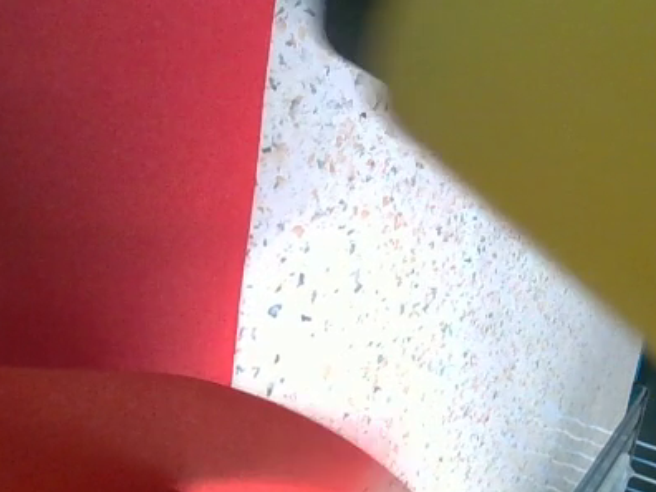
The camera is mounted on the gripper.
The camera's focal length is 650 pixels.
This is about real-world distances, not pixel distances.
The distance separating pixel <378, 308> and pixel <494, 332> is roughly 94mm.
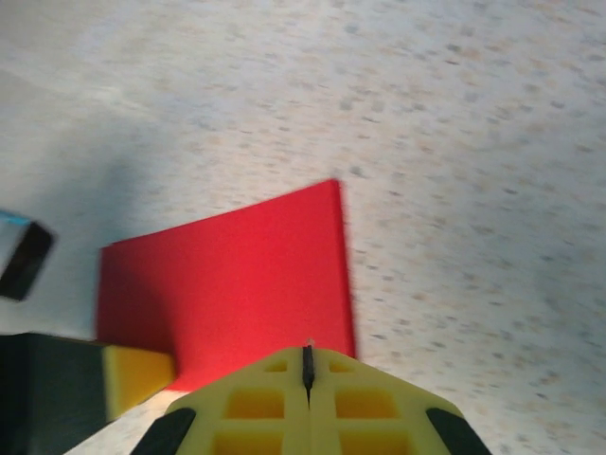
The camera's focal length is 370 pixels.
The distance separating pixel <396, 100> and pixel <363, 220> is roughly 51mm.
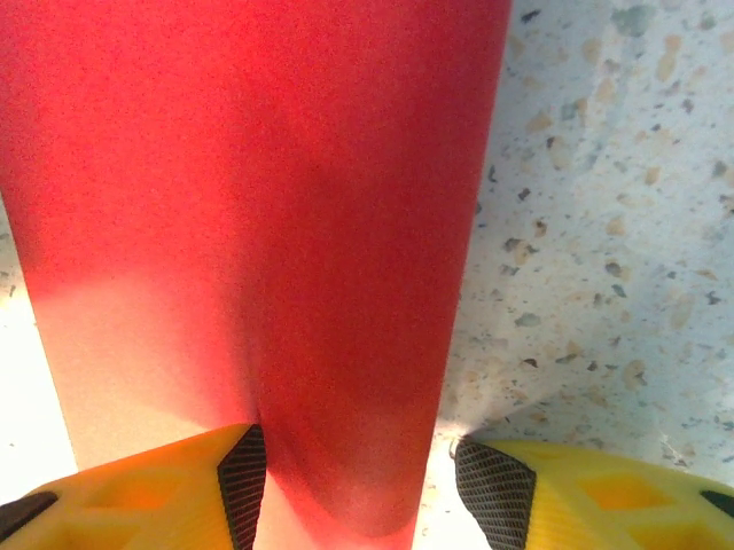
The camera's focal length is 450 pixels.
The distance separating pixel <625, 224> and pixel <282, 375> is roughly 62mm.
